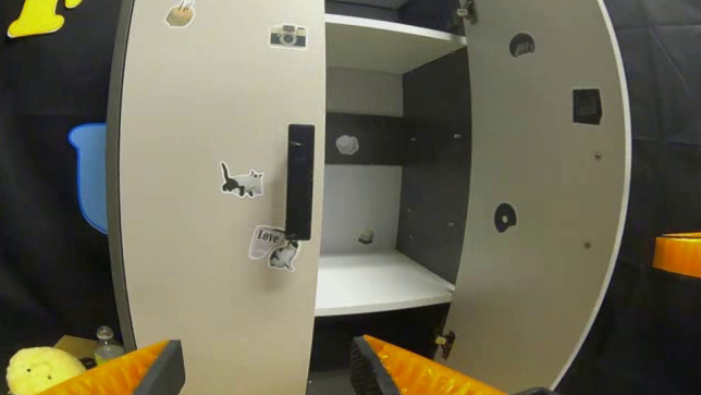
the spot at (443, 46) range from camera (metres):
0.511
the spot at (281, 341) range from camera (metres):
0.459
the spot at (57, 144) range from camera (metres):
0.589
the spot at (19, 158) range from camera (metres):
0.548
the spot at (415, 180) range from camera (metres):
0.718
